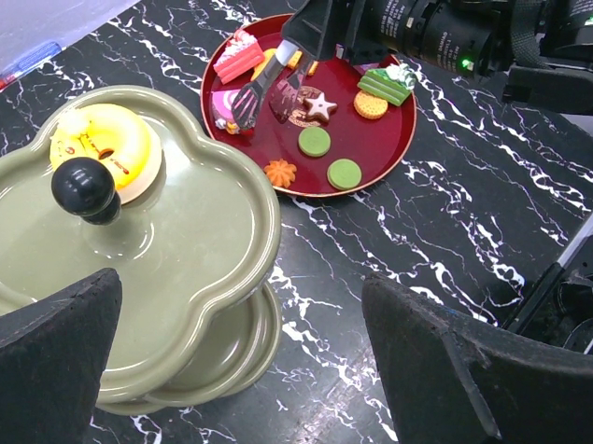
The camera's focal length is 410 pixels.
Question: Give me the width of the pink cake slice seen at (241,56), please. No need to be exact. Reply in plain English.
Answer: The real-world width of the pink cake slice seen at (241,56) is close to 4 cm.

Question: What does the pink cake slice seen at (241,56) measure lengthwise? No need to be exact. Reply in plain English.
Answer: The true length of the pink cake slice seen at (241,56), not its pixel size, is 7 cm.

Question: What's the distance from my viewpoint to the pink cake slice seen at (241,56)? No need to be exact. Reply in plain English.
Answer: The distance from the camera to the pink cake slice seen at (241,56) is 56 cm.

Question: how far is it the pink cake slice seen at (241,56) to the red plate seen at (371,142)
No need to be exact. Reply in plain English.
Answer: distance from the pink cake slice seen at (241,56) to the red plate seen at (371,142) is roughly 22 cm

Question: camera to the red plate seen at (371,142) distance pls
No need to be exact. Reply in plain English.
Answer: Along the camera's viewing axis, the red plate seen at (371,142) is 57 cm out.

